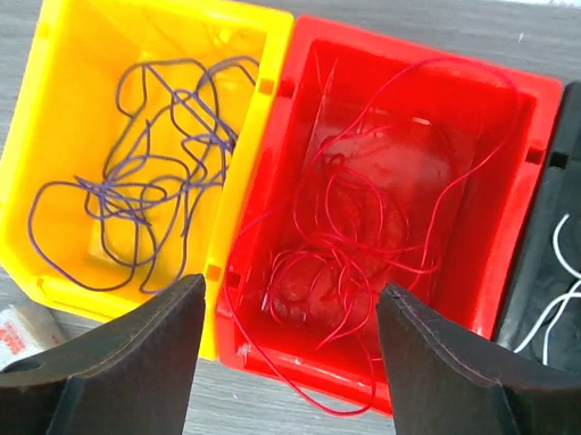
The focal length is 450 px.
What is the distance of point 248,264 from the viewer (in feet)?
0.66

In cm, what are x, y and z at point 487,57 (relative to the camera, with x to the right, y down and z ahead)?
(11.8, -9.6, 26.8)

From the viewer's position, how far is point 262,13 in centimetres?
20.3

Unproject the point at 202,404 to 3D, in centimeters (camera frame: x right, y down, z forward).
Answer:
(-5.6, 12.0, 27.9)

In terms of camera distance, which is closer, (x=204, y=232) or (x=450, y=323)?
(x=450, y=323)

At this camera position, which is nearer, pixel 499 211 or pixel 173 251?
pixel 499 211

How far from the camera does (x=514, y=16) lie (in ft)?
0.88

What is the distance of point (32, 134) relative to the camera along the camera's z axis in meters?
0.22

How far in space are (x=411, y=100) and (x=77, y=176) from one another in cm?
19.0

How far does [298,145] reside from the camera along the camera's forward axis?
23.6cm

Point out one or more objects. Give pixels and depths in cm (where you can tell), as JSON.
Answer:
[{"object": "red bin", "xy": [523, 113], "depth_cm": 19.8}, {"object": "yellow bin", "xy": [79, 33], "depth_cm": 22.6}, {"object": "red cable", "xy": [354, 250]}, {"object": "dark cable", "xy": [148, 192]}]

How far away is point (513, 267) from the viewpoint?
0.622 ft

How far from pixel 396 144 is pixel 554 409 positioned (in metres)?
0.23

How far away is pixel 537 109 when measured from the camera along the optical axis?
189 millimetres

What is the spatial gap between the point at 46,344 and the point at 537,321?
11.60 inches

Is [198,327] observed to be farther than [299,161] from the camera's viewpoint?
No

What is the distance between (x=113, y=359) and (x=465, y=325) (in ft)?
0.53

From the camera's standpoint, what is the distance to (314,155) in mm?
273
